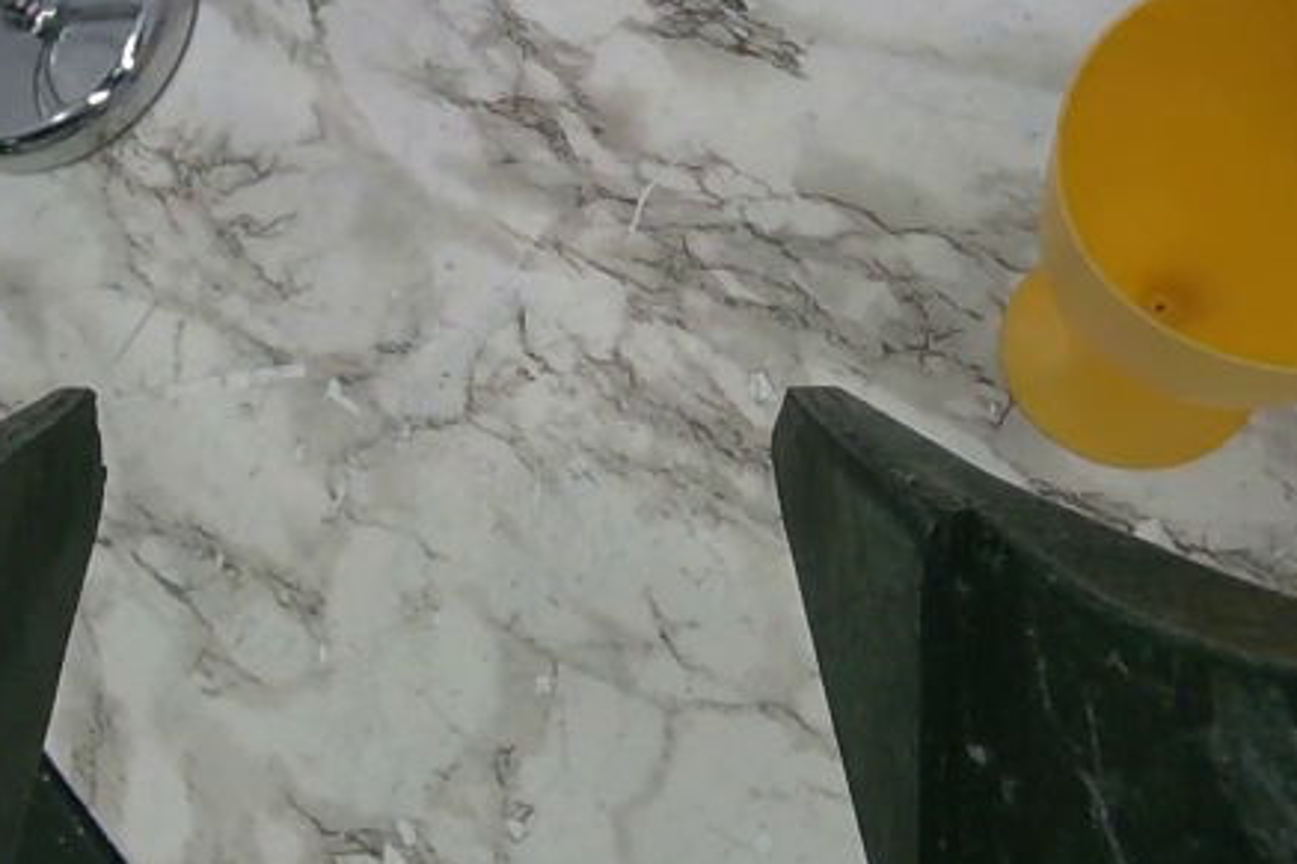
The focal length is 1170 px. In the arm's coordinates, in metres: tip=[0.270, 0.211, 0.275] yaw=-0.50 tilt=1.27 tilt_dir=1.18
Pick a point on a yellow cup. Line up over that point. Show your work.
Yellow cup: at (1242, 176)
Spot straight below the gripper: (715, 591)
Offset right in the picture ≈ 0.139 m
Offset up in the picture ≈ 0.073 m
Picture right, in the arm's axes = (cos(yaw), sin(yaw)) = (cos(-0.50), sin(-0.50)) = (0.878, -0.479)
Picture up, in the arm's axes = (-sin(yaw), cos(yaw)) = (0.479, 0.878)
Move = offset right × picture right + offset up × picture up = 0.139 × (0.878, -0.479) + 0.073 × (0.479, 0.878) = (0.157, -0.002) m
Goal = tip + move = (0.270, 0.211) + (0.157, -0.002) = (0.427, 0.209) m
Distance to move = √(0.157² + (-0.002)²) = 0.157 m
Lined up already (within 0.02 m)? 0.157 ≥ 0.02, so no
